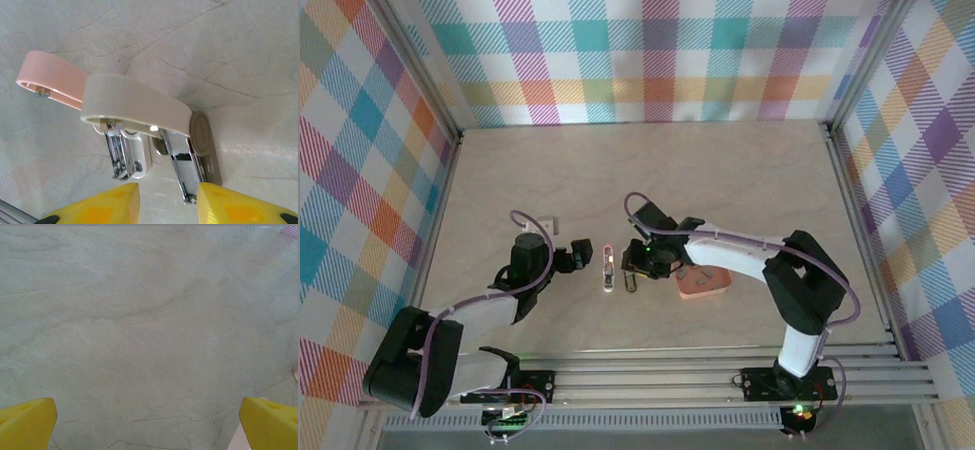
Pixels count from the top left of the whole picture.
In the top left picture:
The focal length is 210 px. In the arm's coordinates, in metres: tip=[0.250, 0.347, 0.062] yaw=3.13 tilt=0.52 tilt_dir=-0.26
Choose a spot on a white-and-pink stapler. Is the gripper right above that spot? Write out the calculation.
White-and-pink stapler: at (49, 77)
Spot straight below the gripper: (193, 160)
Error right in the picture ≈ -0.053 m
Error up in the picture ≈ 0.051 m
Picture right, in the arm's axes = (cos(yaw), sin(yaw)) = (cos(3.13), sin(3.13)) = (-1.000, 0.012)
Picture up, in the arm's axes = (-sin(yaw), cos(yaw)) = (-0.012, -1.000)
Move = error right × picture right + error up × picture up = -0.053 × (-1.000, 0.012) + 0.051 × (-0.012, -1.000) = (0.052, -0.052) m
Target = tip + move = (0.250, 0.347) + (0.052, -0.052) = (0.302, 0.295) m
Distance to move = √(0.052² + (-0.052)²) = 0.074 m
Lined up (within 0.02 m)? 0.074 ≥ 0.02, so no
